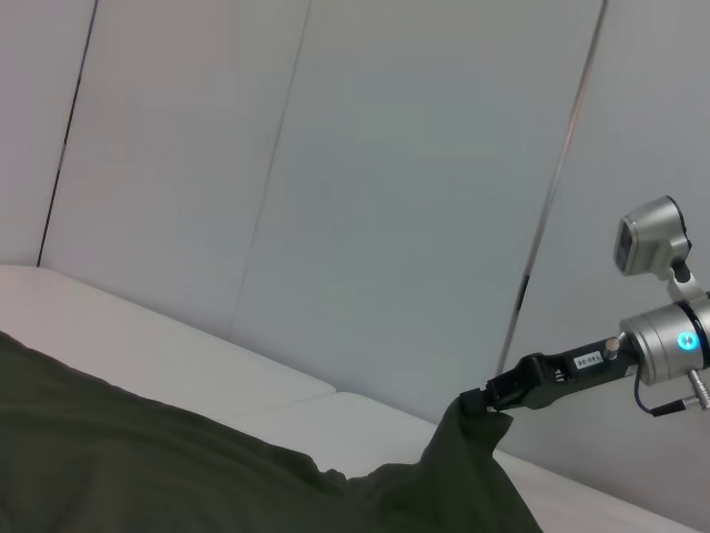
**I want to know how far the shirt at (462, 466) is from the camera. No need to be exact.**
0.54 meters

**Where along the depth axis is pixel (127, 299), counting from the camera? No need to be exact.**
1.06 meters

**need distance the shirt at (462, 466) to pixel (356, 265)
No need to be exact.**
0.40 meters

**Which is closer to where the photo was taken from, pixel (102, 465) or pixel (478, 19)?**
Pixel (102, 465)

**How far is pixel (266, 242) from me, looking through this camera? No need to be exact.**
0.96 meters

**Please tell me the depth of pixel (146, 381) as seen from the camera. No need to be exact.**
0.70 meters

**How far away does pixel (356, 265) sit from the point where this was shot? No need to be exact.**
0.90 meters

